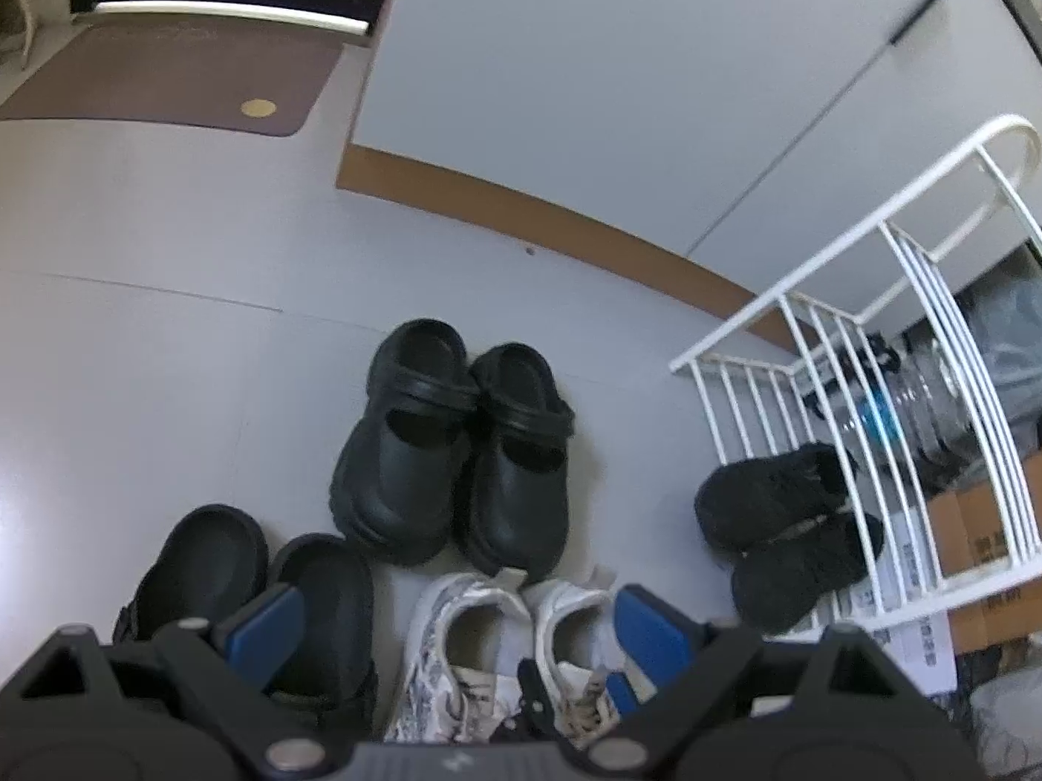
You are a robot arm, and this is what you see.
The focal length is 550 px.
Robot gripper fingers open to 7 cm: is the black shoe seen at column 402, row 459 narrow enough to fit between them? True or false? false
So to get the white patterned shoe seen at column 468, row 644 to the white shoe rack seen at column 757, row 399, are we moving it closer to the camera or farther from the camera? farther
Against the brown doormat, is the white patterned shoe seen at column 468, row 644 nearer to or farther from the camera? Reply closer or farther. closer
